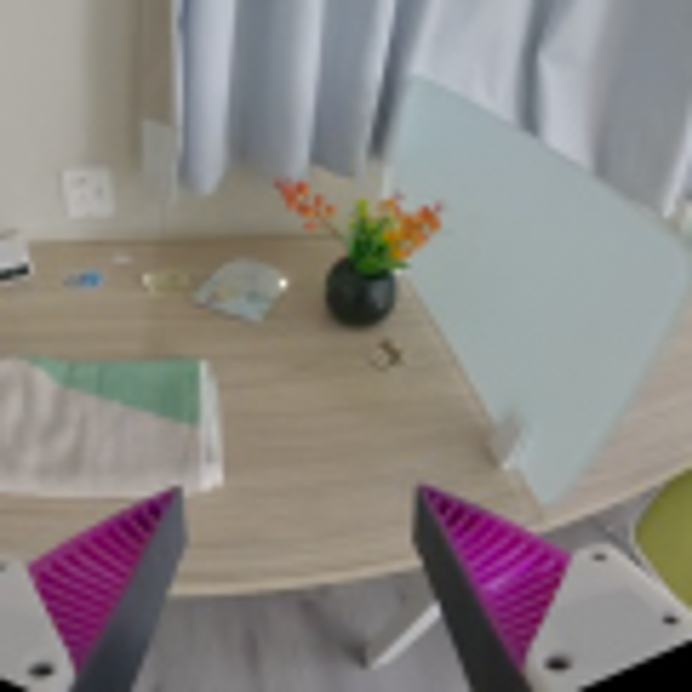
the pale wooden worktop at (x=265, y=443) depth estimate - 54 cm
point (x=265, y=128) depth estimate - 66 cm
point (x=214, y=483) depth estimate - 47 cm
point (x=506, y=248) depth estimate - 55 cm
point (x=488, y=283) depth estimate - 59 cm
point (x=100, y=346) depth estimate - 60 cm
